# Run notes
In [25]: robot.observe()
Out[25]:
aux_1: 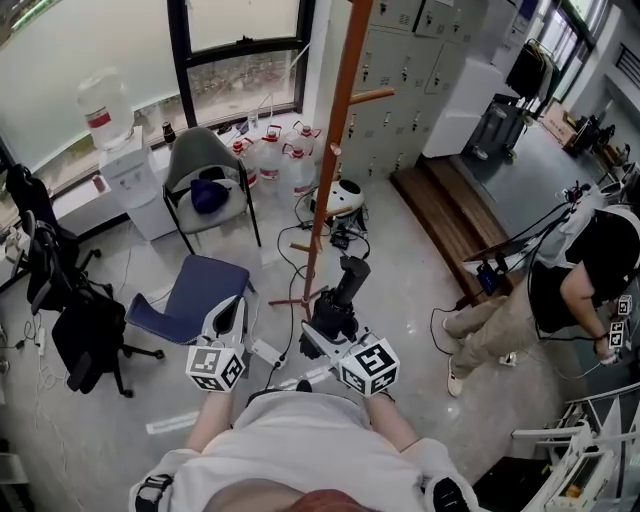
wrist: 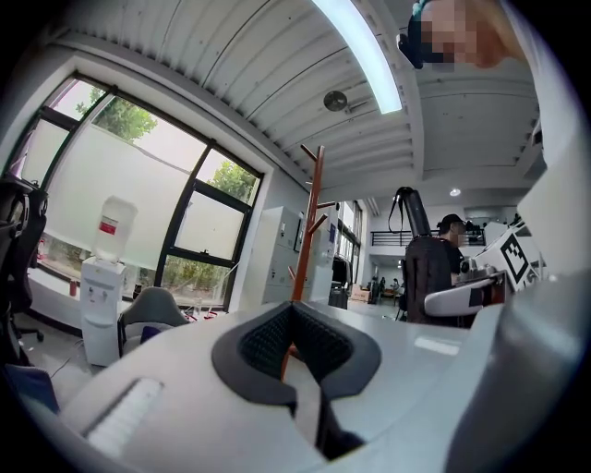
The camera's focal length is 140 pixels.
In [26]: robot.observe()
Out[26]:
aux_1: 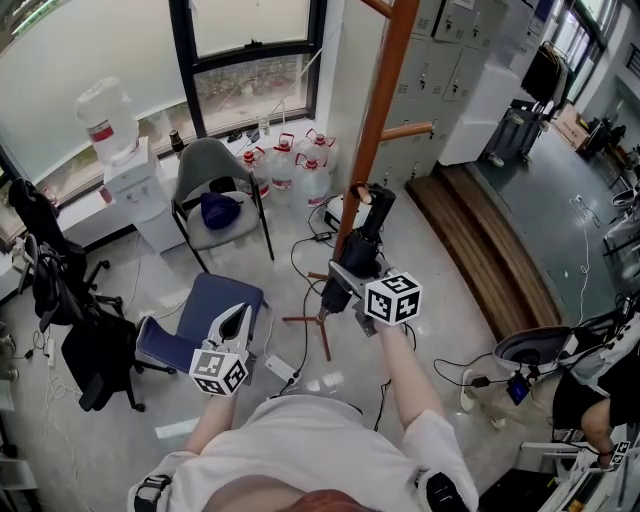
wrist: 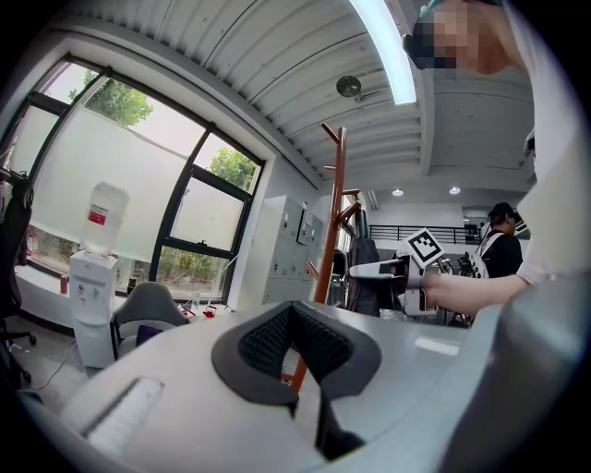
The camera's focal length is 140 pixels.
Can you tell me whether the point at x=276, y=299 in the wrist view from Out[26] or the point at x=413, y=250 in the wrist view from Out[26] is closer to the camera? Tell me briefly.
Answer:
I'd say the point at x=413, y=250 in the wrist view from Out[26].
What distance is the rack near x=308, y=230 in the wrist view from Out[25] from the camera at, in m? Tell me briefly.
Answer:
Looks like 0.46m.
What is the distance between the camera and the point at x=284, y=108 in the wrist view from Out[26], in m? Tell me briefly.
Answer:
Looks like 1.42m.
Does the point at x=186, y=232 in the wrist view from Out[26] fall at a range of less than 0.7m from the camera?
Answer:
No.
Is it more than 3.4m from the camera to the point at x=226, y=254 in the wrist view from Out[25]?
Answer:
No.
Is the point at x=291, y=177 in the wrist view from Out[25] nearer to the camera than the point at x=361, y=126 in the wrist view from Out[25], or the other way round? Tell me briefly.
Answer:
The closer one is the point at x=361, y=126 in the wrist view from Out[25].
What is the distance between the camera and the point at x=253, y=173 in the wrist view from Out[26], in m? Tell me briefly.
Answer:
About 2.06m from the camera.
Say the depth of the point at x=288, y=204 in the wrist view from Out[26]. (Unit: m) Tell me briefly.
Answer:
That's 1.53m.
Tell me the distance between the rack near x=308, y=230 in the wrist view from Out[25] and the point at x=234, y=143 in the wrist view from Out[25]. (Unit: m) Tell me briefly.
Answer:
Roughly 1.94m in a straight line.
